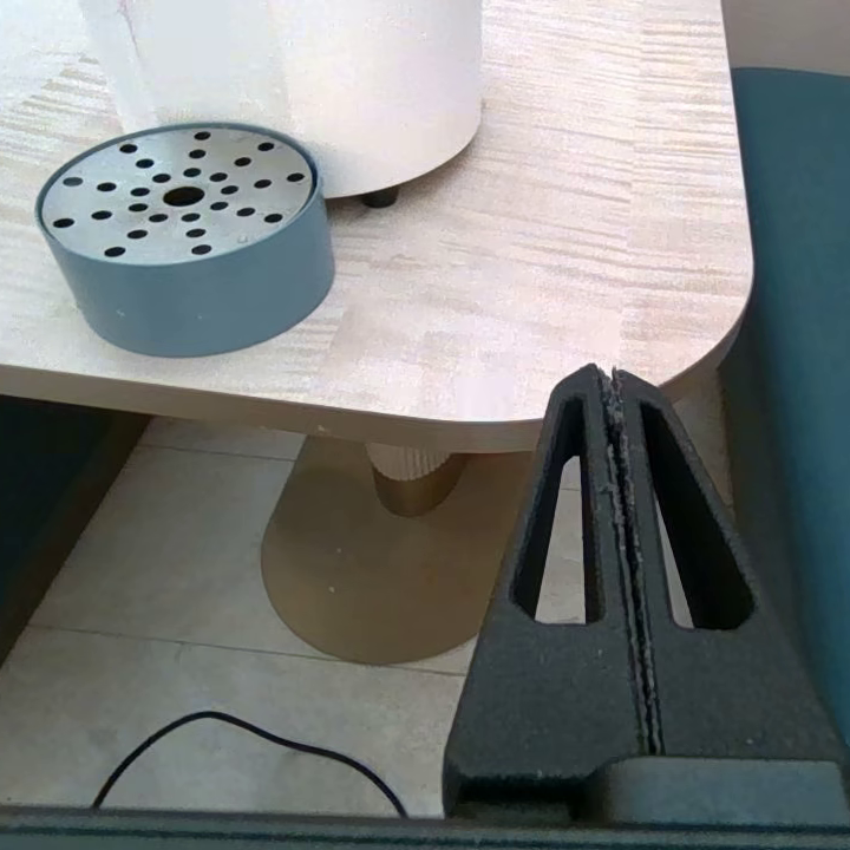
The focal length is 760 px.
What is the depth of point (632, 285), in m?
0.388
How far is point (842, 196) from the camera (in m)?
1.040
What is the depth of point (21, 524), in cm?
94.3
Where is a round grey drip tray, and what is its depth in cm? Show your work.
Position in the image: (183, 214)
Edges: (61, 268), (324, 211)
Span in the image = √((324 - 61)² + (268 - 211)²) = 269 px
Real span ≈ 11.1 cm
Distance from the camera = focal length × real span / span in the image = 760 × 11.1 / 269 = 31.4 cm
